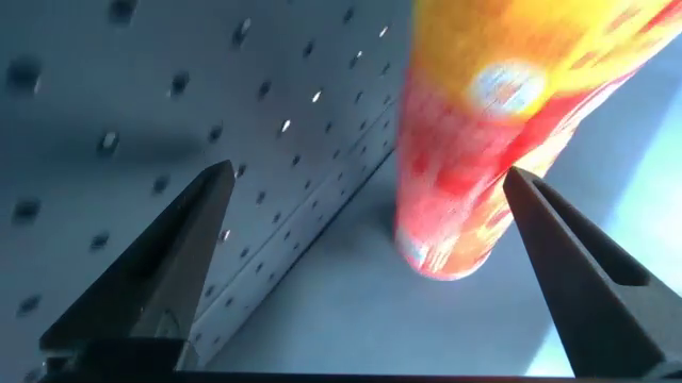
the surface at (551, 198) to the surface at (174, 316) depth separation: 21 mm
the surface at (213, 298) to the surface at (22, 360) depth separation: 73 mm
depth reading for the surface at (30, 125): 80 mm
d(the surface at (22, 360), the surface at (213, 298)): 80 mm
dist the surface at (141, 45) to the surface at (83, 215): 52 mm
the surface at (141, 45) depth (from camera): 91 mm
